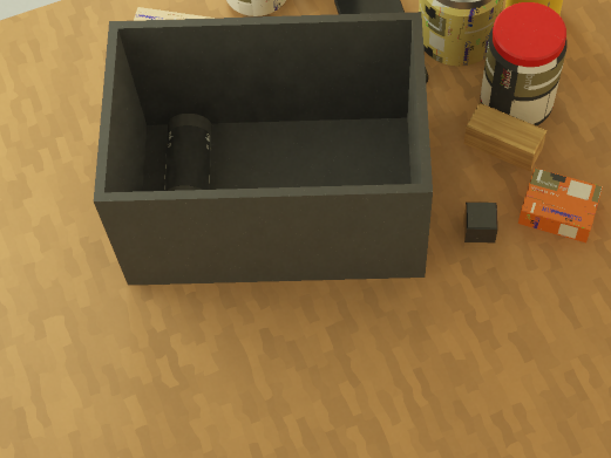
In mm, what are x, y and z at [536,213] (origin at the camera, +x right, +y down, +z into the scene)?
(232, -15, 1195)

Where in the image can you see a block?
(504, 136)

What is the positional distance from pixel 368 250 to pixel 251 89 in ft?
0.732

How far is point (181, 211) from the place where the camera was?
1.077 metres

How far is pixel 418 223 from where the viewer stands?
3.604 feet

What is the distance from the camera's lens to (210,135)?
125.7 centimetres

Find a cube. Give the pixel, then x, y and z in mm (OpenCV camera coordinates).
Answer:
(480, 221), at (175, -7, 1190)

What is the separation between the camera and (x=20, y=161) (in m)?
1.288

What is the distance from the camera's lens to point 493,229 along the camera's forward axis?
3.894 feet

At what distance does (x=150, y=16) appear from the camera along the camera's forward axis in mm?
1323

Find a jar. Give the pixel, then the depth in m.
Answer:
[524,61], 1.170 m

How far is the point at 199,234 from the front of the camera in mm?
1116

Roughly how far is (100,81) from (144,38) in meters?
0.184

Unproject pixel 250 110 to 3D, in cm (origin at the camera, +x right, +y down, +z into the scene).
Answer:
(-5.9, -12.6, 127.5)

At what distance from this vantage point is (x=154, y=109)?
1.272 m

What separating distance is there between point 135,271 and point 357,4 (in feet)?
1.354
